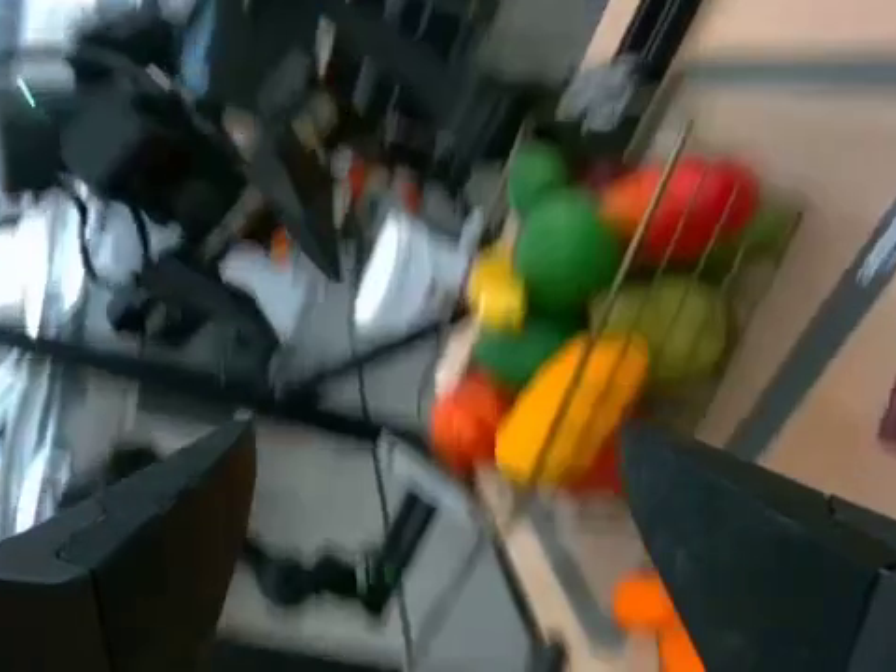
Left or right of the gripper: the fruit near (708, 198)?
For the fruit near (708, 198), it's right.
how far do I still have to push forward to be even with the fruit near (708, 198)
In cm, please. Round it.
Around 26 cm to go.
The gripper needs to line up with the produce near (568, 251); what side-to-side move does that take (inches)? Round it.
That's 4 in to the right.
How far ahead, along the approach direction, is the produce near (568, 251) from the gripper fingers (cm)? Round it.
27 cm or so.
